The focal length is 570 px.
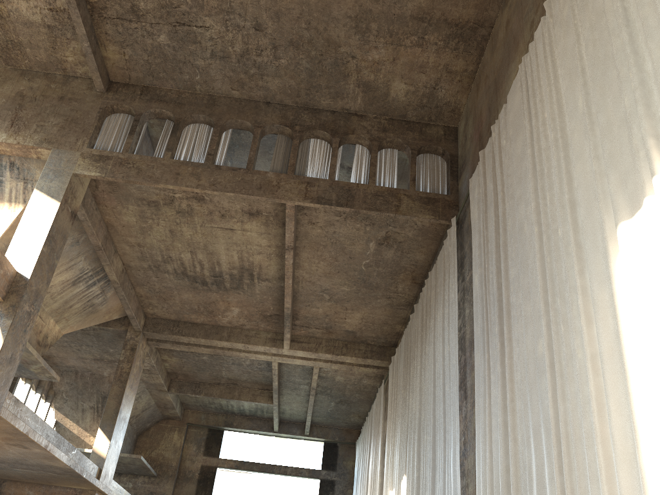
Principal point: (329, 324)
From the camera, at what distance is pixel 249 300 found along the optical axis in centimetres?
1668

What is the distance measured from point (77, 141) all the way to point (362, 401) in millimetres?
14833

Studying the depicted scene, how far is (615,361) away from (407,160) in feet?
43.5

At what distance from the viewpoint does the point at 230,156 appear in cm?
1753

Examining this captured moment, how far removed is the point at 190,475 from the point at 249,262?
14.0m

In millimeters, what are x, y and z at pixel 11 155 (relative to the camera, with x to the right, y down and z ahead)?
(-6816, -3602, 12114)

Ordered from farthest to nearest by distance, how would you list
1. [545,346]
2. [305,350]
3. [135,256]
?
[305,350] → [135,256] → [545,346]

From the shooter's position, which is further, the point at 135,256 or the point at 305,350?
the point at 305,350

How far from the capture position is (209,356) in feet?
67.6

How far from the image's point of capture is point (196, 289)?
16.4 metres

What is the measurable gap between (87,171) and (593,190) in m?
9.83

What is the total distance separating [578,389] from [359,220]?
8.36 metres

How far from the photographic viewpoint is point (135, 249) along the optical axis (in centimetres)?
1484

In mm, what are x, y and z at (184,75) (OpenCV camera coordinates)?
(-3215, -5494, 12531)

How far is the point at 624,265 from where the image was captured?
470 centimetres

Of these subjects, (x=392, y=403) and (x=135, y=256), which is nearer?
(x=135, y=256)

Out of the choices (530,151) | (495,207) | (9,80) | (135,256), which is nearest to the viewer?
(530,151)

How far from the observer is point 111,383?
71.7ft

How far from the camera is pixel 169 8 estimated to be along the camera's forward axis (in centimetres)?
1115

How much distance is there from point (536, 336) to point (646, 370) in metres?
2.27

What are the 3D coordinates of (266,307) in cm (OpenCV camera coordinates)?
(-190, -51, 1692)

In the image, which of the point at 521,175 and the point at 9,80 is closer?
the point at 521,175

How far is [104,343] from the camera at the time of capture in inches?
752
